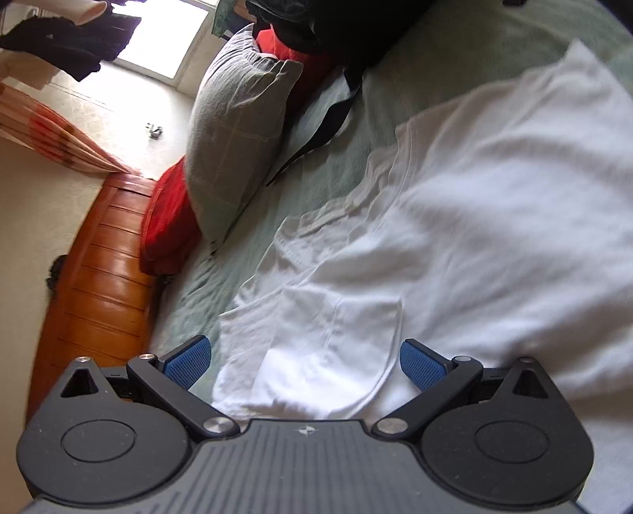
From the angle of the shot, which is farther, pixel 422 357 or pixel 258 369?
pixel 258 369

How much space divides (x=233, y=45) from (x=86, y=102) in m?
1.708

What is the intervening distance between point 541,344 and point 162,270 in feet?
3.827

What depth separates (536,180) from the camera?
105 millimetres

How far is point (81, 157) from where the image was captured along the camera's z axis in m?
1.234

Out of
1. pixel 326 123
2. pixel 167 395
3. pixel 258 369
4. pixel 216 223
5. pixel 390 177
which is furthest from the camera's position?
pixel 216 223

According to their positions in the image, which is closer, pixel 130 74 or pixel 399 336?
pixel 399 336

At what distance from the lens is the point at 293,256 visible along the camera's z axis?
0.999 feet

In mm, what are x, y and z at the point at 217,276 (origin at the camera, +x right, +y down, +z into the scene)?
(-174, 10, 562)

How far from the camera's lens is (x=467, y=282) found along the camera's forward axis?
12.7 cm

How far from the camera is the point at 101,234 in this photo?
1.237m

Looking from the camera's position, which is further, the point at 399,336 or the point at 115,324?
the point at 115,324

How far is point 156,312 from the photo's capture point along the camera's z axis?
1.244 m

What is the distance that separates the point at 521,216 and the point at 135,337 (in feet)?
4.570

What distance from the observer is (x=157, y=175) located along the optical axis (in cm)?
169.6

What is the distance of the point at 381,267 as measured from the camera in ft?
0.605

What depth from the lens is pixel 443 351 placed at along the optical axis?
0.413 ft

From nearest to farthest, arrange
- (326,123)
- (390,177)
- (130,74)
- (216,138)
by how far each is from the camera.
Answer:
(390,177)
(326,123)
(216,138)
(130,74)

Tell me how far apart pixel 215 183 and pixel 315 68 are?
0.293 metres

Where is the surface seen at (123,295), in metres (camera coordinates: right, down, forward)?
(-0.854, 0.109, 1.189)

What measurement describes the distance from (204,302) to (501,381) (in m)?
0.575

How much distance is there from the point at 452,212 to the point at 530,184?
48mm

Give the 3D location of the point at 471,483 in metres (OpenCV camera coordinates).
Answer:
(0.030, 0.038, 0.037)
